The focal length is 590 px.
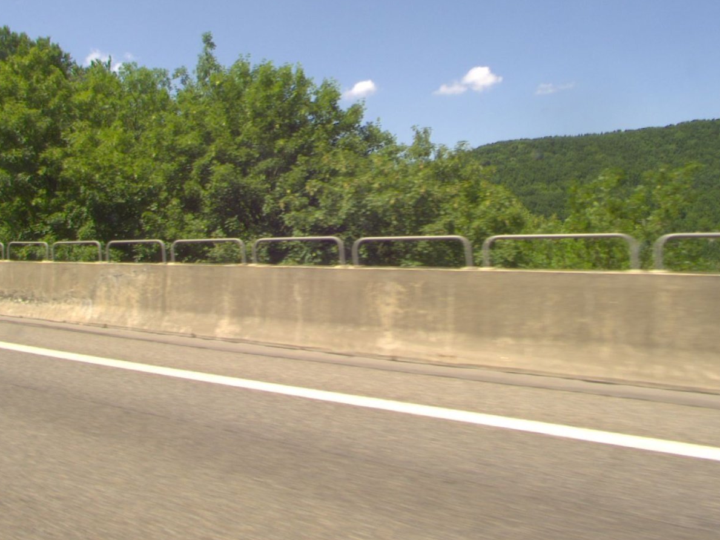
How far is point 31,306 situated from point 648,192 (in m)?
18.7

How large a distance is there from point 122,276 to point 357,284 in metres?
5.06

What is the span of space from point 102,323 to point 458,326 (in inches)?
271

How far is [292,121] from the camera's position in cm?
1867

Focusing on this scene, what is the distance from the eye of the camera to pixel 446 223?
13380 millimetres

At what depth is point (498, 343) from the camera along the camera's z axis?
738 centimetres

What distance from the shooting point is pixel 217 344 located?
8940mm

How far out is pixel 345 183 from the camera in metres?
13.4

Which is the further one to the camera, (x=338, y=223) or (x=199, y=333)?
(x=338, y=223)

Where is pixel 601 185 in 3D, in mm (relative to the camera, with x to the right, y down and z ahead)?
(8221, -2806, 20989)

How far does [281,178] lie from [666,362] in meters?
15.6

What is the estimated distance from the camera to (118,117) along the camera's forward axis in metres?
28.6

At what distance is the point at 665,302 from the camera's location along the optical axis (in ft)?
21.5

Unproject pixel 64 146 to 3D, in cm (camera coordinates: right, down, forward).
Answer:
(-1212, -483, 2330)

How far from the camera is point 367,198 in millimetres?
13640

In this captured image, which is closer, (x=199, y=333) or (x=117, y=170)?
(x=199, y=333)

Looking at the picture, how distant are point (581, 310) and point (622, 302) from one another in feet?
1.39

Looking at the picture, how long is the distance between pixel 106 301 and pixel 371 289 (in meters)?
5.74

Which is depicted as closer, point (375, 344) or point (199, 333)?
point (375, 344)

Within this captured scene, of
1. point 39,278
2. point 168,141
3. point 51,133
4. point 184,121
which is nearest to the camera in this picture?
point 39,278

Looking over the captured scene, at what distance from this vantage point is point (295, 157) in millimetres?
18848

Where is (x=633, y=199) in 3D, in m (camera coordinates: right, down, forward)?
(7.71, -1.94, 17.50)

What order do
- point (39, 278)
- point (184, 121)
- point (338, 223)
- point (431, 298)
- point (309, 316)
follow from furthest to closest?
point (184, 121)
point (338, 223)
point (39, 278)
point (309, 316)
point (431, 298)
